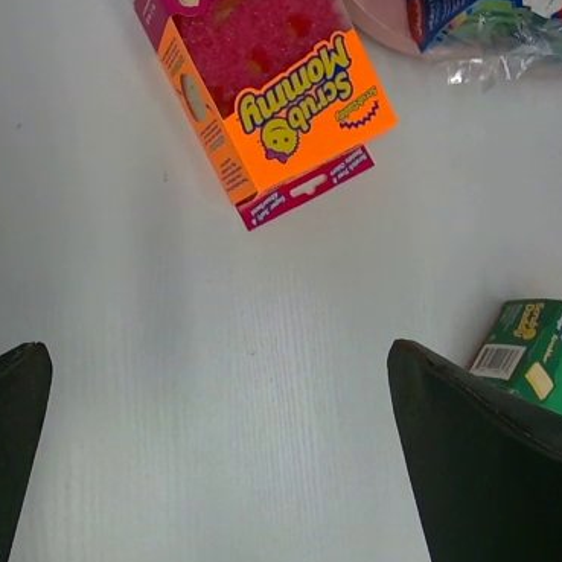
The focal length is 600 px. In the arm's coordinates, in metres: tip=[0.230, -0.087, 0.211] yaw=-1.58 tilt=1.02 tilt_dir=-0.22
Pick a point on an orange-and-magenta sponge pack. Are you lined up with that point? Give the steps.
Orange-and-magenta sponge pack: pixel (247, 25)
Where the gripper would land if lowered vertically: (114, 353)
Gap right in the picture ≈ 0.064 m
Gap up in the picture ≈ 0.181 m
Picture right, in the arm's axes = (cos(yaw), sin(yaw)) = (cos(-1.58), sin(-1.58)) = (-0.009, -1.000)
Picture up, in the arm's axes = (-sin(yaw), cos(yaw)) = (1.000, -0.009)
Move = gap right × picture right + gap up × picture up = 0.064 × (-0.009, -1.000) + 0.181 × (1.000, -0.009) = (0.180, -0.066) m
New position = tip + move = (0.230, -0.087) + (0.180, -0.066) = (0.410, -0.153) m
Distance to move = √(0.180² + (-0.066)²) = 0.192 m
Lined up (within 0.02 m)? 0.192 ≥ 0.02, so no
